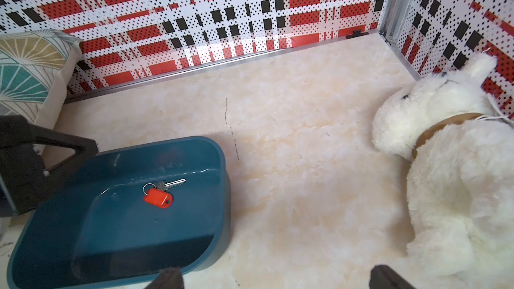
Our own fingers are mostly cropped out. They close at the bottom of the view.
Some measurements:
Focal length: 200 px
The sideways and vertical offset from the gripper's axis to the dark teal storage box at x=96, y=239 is 26.2 centimeters left and 13.1 centimeters down.
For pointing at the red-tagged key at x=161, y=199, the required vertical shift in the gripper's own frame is down.
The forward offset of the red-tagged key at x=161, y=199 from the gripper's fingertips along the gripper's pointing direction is 19.1 centimeters.
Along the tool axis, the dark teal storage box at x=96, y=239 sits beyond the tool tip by 15.6 centimeters.
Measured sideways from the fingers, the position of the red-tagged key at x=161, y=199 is 17.4 centimeters left.
